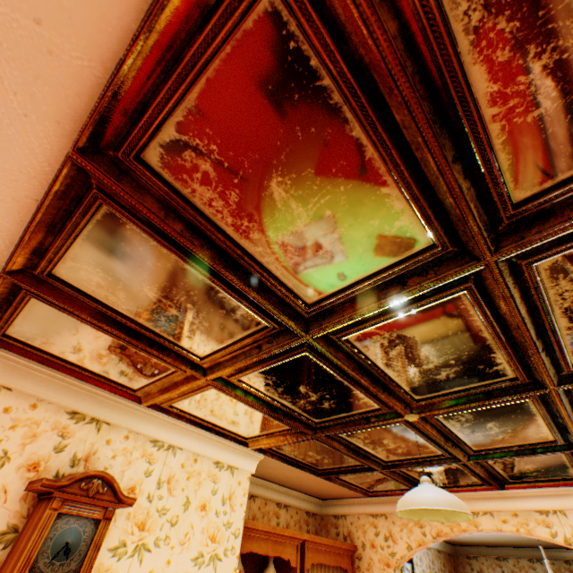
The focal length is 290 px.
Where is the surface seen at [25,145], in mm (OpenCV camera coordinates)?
(-1019, -550, 1118)

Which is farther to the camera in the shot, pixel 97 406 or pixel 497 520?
pixel 497 520

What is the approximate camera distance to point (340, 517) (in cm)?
529

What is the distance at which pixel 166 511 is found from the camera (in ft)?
8.92

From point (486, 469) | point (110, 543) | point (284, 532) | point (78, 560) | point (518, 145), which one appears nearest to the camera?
point (518, 145)

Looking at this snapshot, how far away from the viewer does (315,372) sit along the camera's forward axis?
213 cm

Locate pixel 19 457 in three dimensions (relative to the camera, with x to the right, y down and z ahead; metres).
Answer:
(-2.00, 1.28, 2.15)

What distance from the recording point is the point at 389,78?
0.82 m

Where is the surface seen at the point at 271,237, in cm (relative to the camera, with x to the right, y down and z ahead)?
(-7, -22, 131)

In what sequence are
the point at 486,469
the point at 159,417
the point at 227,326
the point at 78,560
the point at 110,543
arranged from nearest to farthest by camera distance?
the point at 227,326 → the point at 78,560 → the point at 110,543 → the point at 159,417 → the point at 486,469

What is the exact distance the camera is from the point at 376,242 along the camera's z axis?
128cm

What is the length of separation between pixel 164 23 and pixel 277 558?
565 centimetres

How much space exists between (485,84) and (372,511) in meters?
6.19

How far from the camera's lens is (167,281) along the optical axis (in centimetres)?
157

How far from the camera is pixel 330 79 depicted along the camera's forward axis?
34.5 inches

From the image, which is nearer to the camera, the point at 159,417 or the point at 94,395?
the point at 94,395

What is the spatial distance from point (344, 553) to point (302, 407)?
3.85 metres

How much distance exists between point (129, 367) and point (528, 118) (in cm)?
276

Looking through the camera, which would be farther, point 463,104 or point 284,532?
point 284,532

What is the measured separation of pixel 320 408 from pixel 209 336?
1317mm

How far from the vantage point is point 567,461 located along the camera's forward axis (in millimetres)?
3031

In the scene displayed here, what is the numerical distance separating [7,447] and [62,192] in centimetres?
216

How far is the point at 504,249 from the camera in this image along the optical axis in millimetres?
1188
